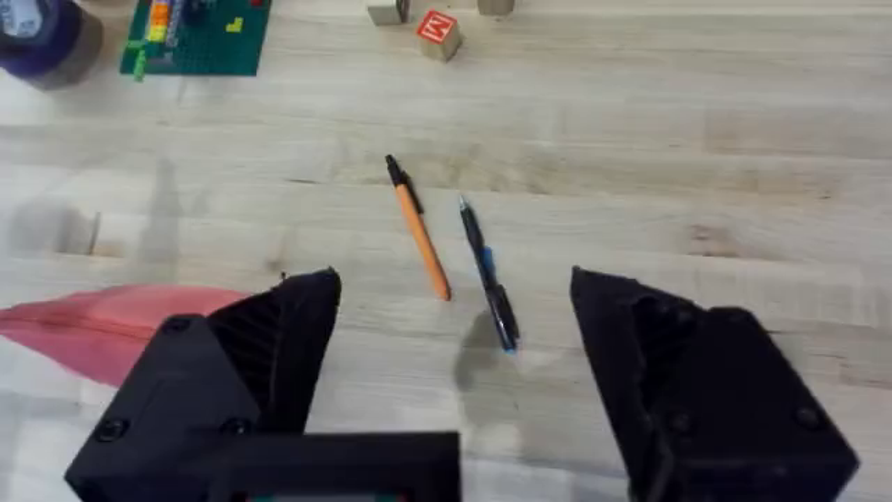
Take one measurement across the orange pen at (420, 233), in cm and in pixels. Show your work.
True size ≈ 14.6 cm
Edge pixels: (391, 155), (446, 300)
Apparent size = √((446 - 391)² + (300 - 155)²) = 155 px
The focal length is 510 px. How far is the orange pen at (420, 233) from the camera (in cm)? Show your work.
Depth = focal length · true size / apparent size = 510 · 14.6 / 155 = 48.0 cm
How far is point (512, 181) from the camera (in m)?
0.459
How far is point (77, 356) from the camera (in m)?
0.418
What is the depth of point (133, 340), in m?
0.395
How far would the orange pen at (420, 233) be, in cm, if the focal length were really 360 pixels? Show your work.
Depth = focal length · true size / apparent size = 360 · 14.6 / 155 = 33.9 cm
